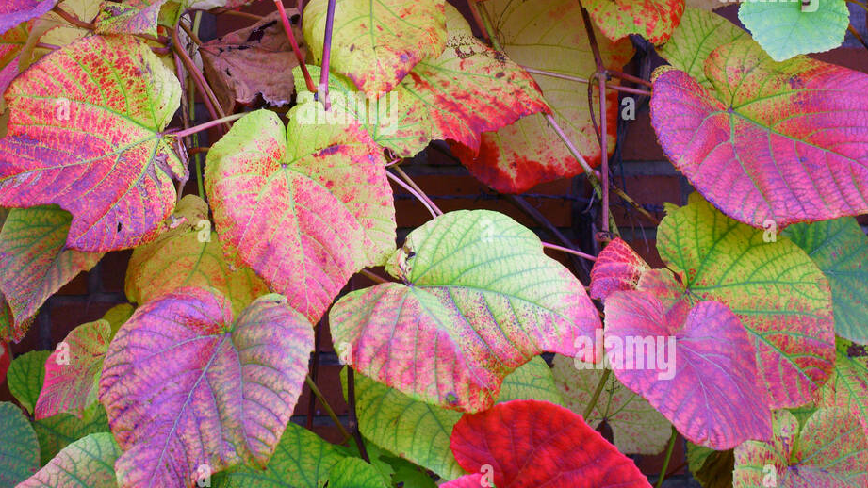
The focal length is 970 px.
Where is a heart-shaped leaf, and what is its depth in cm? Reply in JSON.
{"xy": [462, 312], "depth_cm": 81.5}
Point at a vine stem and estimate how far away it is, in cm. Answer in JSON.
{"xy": [331, 4], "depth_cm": 90.6}
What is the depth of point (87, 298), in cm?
134.1
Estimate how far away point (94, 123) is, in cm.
82.5
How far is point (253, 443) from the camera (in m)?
0.747
